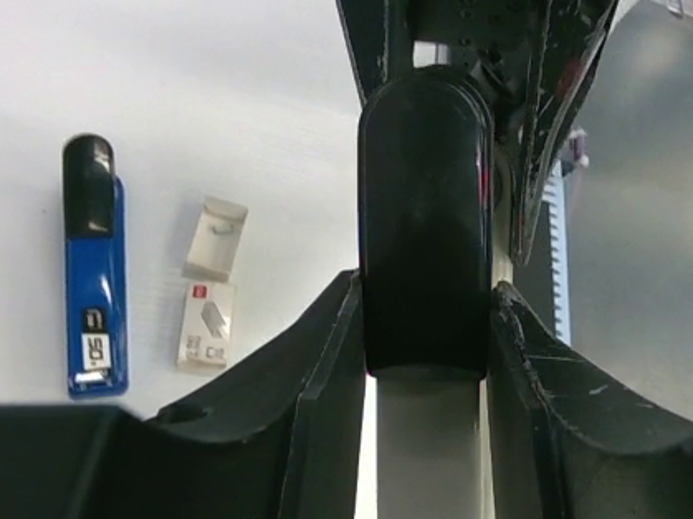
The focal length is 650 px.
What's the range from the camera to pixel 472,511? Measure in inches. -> 5.8 in
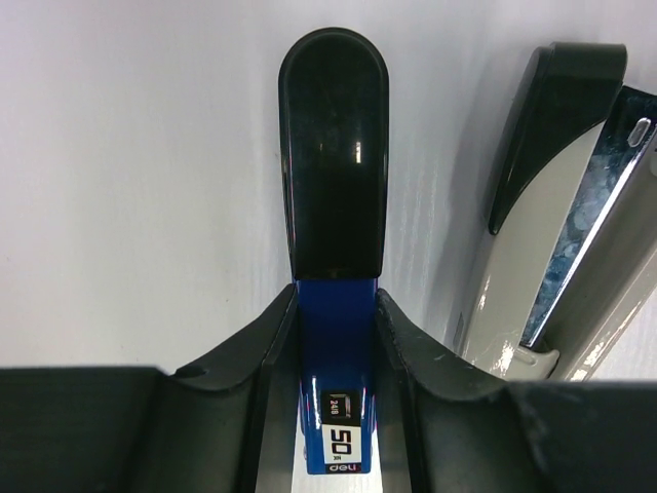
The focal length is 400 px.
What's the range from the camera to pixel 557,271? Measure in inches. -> 5.3 in
